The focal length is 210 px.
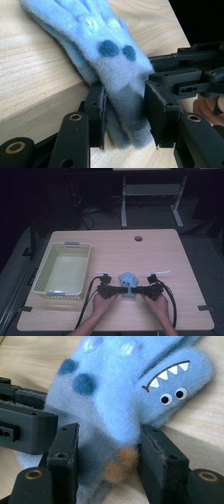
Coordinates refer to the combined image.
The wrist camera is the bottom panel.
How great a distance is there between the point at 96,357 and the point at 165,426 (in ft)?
0.190

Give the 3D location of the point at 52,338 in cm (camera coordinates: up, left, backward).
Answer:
(7.9, 5.8, -19.8)

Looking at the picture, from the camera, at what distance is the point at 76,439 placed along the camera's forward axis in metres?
0.086

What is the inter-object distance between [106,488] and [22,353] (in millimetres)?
179

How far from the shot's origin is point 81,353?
134 millimetres

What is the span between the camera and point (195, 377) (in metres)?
0.105

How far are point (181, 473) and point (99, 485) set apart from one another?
0.169 feet

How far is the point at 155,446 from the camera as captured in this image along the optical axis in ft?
0.253

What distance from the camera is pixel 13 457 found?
16.3cm

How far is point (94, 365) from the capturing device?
126 millimetres

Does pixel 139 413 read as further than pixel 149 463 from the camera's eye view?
Yes

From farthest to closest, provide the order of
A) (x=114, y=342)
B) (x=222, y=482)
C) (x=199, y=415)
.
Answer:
(x=114, y=342) > (x=199, y=415) > (x=222, y=482)

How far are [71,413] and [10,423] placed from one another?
0.035 metres

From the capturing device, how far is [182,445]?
0.104 meters

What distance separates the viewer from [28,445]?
107 mm

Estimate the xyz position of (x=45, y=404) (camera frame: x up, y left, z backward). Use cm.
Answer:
(1.0, 4.2, -12.9)
